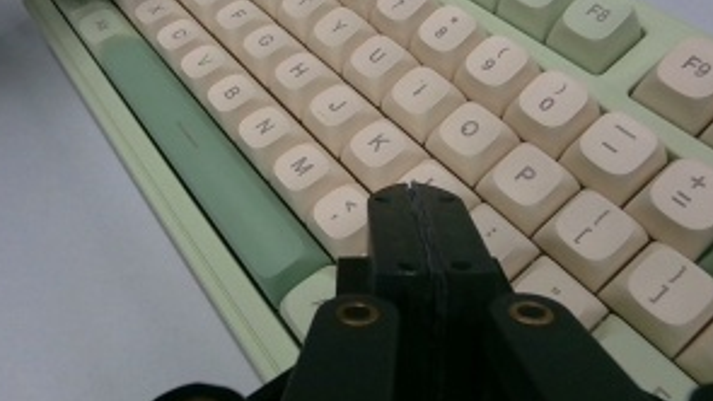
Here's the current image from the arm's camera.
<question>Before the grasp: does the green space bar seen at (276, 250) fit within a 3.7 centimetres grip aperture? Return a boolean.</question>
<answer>true</answer>
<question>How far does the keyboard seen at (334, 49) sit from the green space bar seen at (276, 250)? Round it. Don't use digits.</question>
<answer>seven centimetres</answer>
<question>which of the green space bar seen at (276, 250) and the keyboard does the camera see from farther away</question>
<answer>the keyboard</answer>
